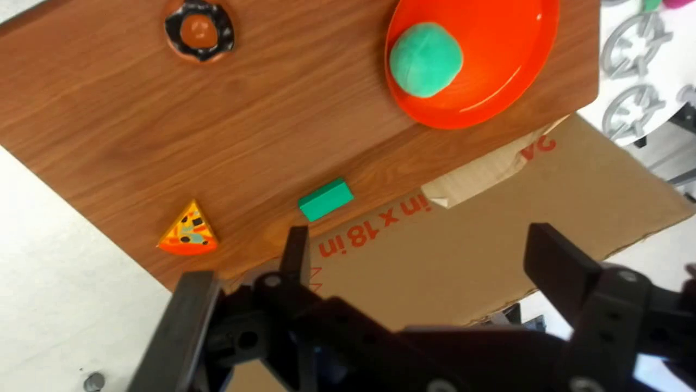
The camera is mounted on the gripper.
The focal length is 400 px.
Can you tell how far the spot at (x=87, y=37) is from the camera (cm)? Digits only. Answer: 32.3
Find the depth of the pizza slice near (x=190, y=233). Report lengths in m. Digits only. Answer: 0.435
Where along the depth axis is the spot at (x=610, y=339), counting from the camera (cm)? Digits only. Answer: 8.6
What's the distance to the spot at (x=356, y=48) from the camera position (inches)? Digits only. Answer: 14.9
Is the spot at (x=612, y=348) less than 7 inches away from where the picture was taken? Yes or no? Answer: yes
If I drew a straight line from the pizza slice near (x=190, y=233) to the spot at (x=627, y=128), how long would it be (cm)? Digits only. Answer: 58.2
